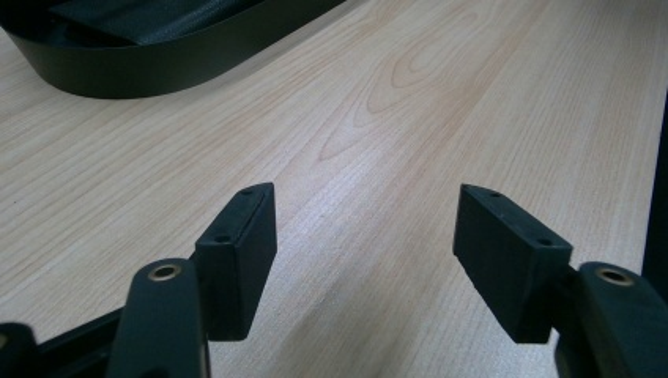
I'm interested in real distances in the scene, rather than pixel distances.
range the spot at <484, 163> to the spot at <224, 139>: 0.13 m
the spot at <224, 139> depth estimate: 0.18 m
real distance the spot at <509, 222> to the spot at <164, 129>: 0.17 m
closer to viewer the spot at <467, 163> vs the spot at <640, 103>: the spot at <467, 163>
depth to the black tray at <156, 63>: 0.19 m
